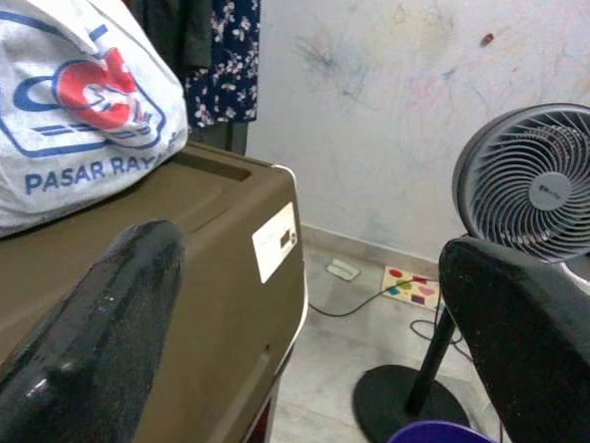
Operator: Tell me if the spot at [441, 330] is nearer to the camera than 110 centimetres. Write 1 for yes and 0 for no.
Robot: 1
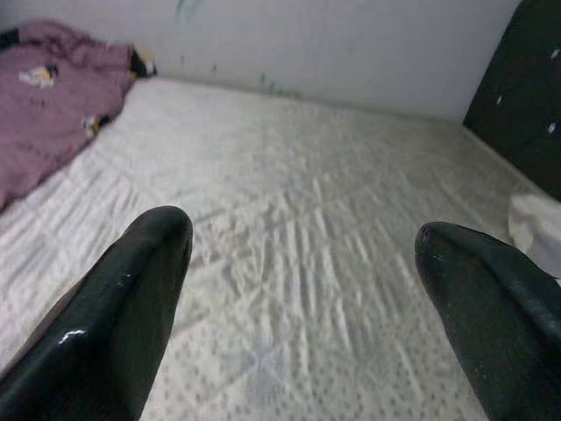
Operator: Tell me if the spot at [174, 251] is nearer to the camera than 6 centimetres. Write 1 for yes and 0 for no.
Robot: 0
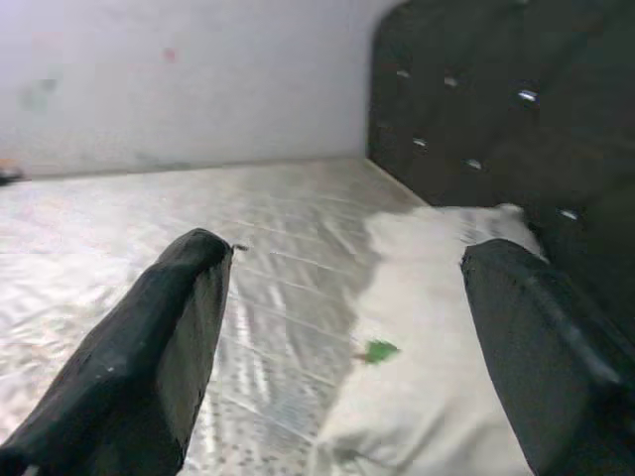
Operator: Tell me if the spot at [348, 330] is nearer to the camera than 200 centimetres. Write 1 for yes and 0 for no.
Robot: 1
